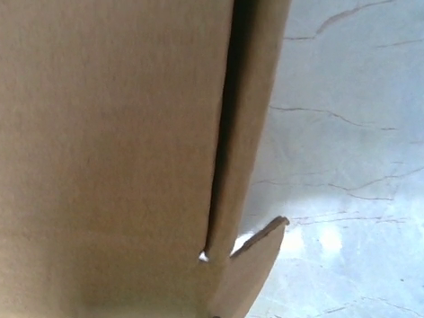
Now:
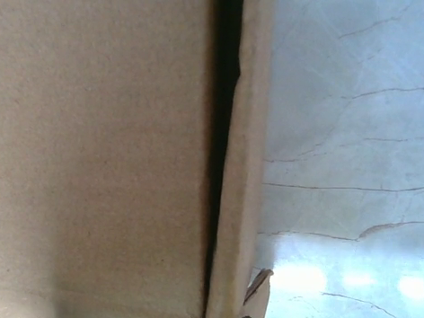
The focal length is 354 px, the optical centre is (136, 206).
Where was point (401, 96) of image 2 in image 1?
out of view
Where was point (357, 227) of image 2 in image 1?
[315, 21]
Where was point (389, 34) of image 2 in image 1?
out of view
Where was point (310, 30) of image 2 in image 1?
out of view
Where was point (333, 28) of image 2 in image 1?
out of view
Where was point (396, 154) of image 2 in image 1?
out of view
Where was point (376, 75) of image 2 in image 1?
out of view
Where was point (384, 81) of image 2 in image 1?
out of view
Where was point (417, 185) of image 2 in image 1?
out of view
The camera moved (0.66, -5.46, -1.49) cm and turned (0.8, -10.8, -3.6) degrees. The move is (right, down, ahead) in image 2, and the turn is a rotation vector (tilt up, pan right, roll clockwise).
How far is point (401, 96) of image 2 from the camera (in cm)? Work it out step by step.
Match in image 1: out of view, so can't triangulate
Depth ≈ 9.0 cm
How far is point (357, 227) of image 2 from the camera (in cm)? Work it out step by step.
Match in image 1: (315, 21)
Lens distortion: small
With the camera's turn undone = (315, 21) rotated by (-0.8, 10.8, 3.6) degrees = (420, 19)
Disparity in y = 19 − 227 = -208 px
Pixels from centre = 19 − 206 = -187 px
Depth = (focal length × move down − pixels from centre × move ahead) / disparity = (354 × (-5.46) − (-187) × (-1.49)) / (-208) = (-1932.84 − 278.63) / (-208) = -2211.47 / (-208) = 10.6 cm
